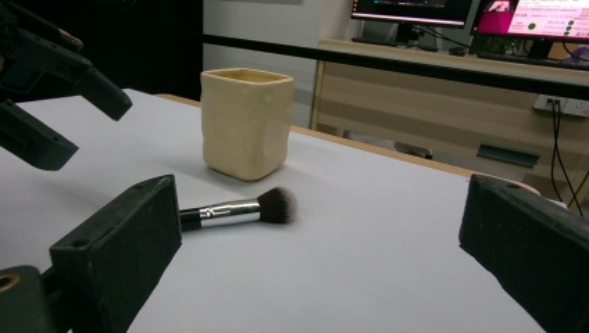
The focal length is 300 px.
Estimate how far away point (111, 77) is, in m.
1.457
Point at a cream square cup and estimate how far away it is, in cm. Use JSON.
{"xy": [246, 97], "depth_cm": 29.3}
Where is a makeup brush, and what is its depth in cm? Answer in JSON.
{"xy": [271, 208], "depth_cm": 27.0}
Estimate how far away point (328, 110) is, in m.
1.609
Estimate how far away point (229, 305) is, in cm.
19.1
